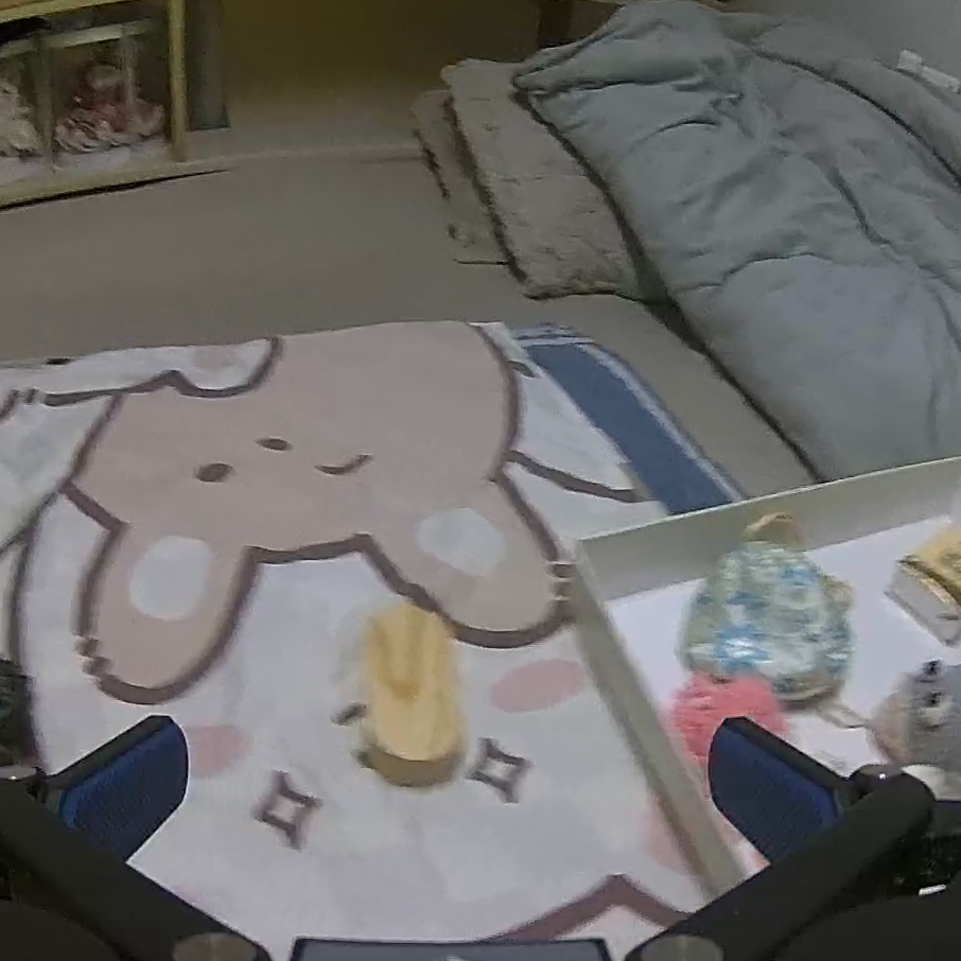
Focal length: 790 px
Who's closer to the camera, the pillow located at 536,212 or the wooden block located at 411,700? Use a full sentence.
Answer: Weighing the pillow located at 536,212 against the wooden block located at 411,700 for camera distance, the nearer is the wooden block.
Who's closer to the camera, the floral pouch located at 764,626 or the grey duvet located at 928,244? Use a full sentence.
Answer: Weighing the floral pouch located at 764,626 against the grey duvet located at 928,244 for camera distance, the nearer is the floral pouch.
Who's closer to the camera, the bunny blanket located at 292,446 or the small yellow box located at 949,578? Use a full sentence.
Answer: Weighing the bunny blanket located at 292,446 against the small yellow box located at 949,578 for camera distance, the nearer is the small yellow box.
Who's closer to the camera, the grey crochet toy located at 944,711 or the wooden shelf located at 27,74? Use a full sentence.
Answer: Weighing the grey crochet toy located at 944,711 against the wooden shelf located at 27,74 for camera distance, the nearer is the grey crochet toy.
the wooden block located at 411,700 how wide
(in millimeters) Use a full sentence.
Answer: The physical width of the wooden block located at 411,700 comes out to 46 millimeters.
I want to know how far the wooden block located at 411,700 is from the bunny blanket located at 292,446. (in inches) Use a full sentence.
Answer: The distance separating the wooden block located at 411,700 and the bunny blanket located at 292,446 is roughly 9.1 inches.
